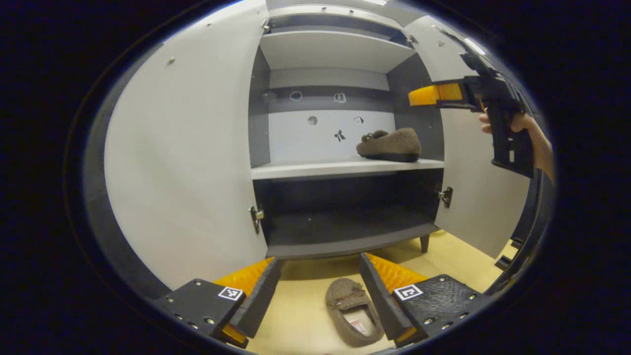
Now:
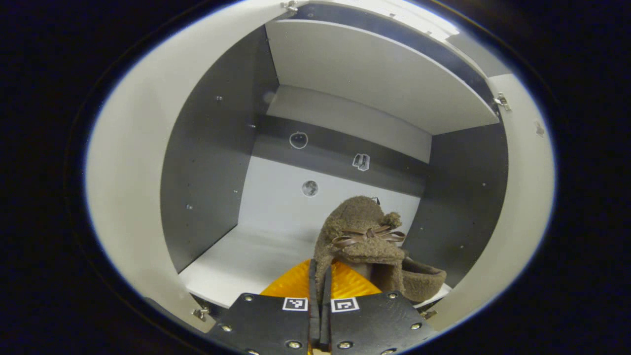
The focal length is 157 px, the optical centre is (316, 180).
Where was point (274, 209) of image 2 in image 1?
[295, 140]
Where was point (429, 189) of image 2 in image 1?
[397, 106]
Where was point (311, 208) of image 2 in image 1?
[318, 132]
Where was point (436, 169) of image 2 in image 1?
[395, 93]
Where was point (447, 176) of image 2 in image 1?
[401, 92]
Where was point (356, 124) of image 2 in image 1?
[327, 79]
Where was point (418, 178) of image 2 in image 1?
[385, 101]
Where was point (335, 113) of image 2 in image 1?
[312, 76]
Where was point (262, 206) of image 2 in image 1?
[286, 140]
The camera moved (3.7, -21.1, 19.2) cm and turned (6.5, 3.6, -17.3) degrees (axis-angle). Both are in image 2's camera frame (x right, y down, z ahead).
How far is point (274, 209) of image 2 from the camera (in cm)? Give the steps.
Match in image 1: (295, 140)
Lens distortion: too large to triangulate
Estimated depth ≈ 37.9 cm
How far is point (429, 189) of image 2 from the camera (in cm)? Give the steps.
Match in image 1: (397, 106)
Lens distortion: too large to triangulate
Estimated depth ≈ 38.5 cm
